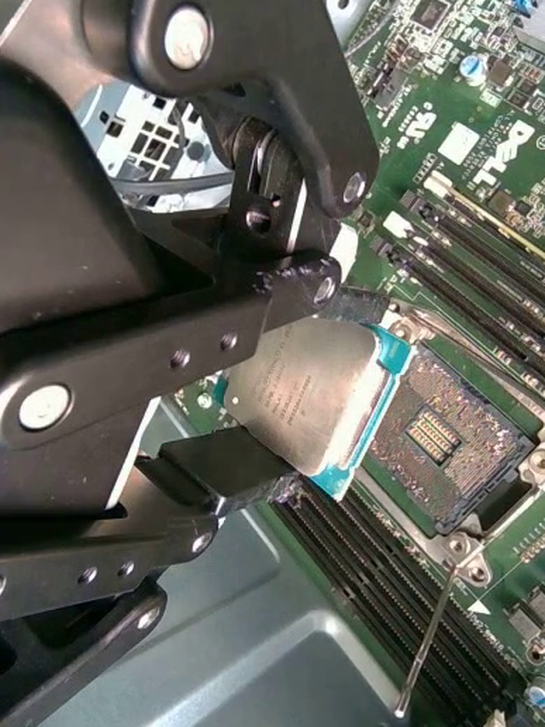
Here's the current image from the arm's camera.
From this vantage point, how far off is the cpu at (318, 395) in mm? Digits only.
140
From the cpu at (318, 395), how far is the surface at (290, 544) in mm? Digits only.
145
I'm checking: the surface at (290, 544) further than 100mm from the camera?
yes
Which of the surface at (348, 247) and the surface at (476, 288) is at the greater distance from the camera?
surface at (476, 288)
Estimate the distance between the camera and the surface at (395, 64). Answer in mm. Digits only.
231
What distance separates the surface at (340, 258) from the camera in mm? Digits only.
123
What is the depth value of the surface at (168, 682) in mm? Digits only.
184
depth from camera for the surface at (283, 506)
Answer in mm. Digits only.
262
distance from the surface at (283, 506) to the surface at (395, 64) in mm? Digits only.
202
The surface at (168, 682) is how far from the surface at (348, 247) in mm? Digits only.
152
